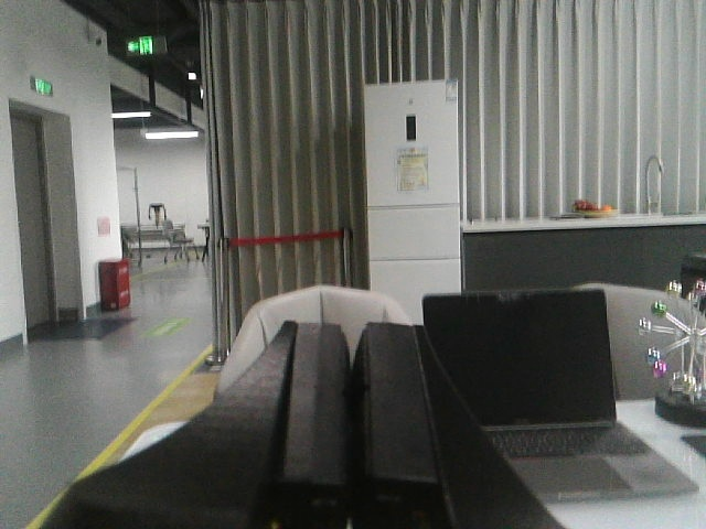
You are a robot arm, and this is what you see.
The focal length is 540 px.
<question>Of pixel (606, 463) and pixel (618, 375), which sits deeper in the scene?</question>
<answer>Pixel (618, 375).</answer>
<question>Of pixel (421, 355) and pixel (596, 293), which sits deeper in the scene?</question>
<answer>Pixel (596, 293).</answer>
<question>Of pixel (383, 309) and pixel (474, 357), which sits deeper in the scene?</question>
<answer>Pixel (383, 309).</answer>
